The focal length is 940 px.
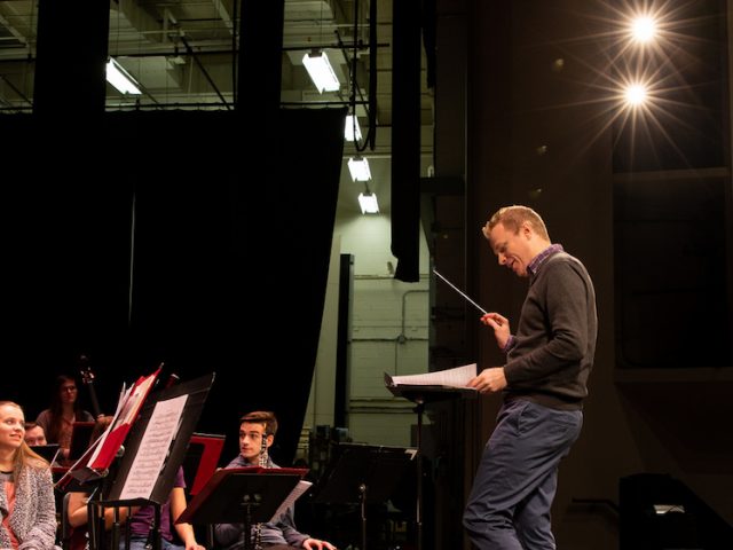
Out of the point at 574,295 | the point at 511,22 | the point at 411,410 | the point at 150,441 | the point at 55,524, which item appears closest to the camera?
the point at 150,441

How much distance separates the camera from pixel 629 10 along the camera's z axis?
4.67 m

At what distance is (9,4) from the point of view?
11492 mm

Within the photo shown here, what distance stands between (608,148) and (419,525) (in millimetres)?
2082

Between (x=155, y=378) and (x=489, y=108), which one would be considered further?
(x=489, y=108)

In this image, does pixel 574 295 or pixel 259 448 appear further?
pixel 259 448

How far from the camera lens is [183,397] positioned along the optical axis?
91.0 inches

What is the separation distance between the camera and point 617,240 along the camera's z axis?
15.1ft

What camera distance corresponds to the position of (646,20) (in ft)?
15.1

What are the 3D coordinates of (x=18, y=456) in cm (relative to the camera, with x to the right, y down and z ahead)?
(-149, 78, 402)

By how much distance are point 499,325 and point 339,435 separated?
297 inches

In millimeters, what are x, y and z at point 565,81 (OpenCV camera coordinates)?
(1008, -979, 4746)

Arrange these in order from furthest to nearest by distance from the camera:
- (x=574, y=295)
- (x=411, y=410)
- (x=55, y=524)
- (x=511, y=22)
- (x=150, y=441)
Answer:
(x=411, y=410)
(x=511, y=22)
(x=55, y=524)
(x=574, y=295)
(x=150, y=441)

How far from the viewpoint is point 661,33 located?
4539 millimetres

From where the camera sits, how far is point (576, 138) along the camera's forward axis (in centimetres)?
469

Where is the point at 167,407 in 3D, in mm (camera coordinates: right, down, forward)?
(-513, 341, 2414)

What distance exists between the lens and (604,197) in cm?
460

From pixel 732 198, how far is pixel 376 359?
1079 cm

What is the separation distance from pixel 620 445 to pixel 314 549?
1589mm

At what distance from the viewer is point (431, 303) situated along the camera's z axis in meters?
8.95

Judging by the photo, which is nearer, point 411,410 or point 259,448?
point 259,448

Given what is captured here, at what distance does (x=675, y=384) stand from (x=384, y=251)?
10.8m

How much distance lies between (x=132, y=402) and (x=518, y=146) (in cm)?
284
